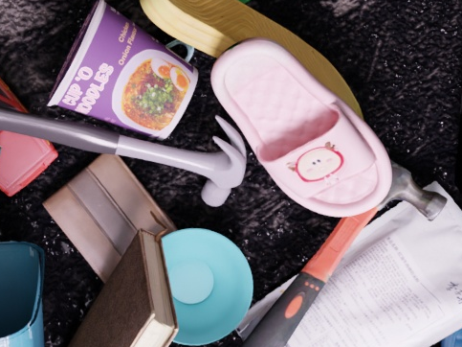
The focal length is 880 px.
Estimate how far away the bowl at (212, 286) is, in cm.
93.0
